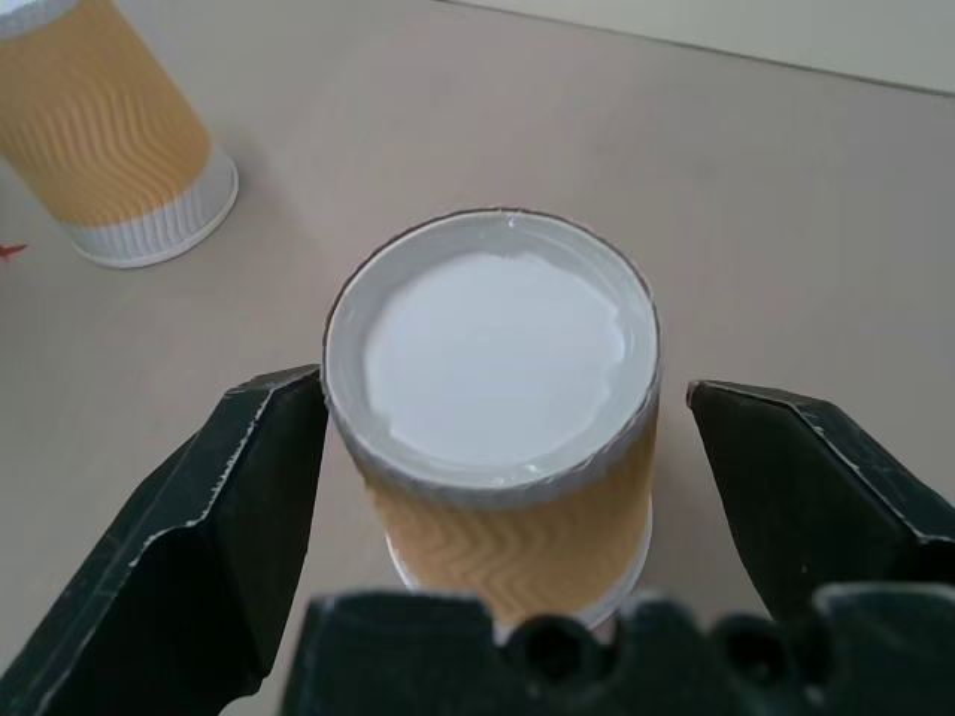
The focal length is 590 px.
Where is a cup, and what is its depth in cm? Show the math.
Pixel: (493, 361)
Opposite edges: (334, 417), (655, 417)
Size in the image = 655 - 334 = 321 px
True size ≈ 4.5 cm
Depth = focal length * true size / size in the image = 590 * 4.5 / 321 = 8.3 cm
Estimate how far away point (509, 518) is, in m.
0.079
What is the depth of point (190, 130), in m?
0.219
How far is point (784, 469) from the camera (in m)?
0.075
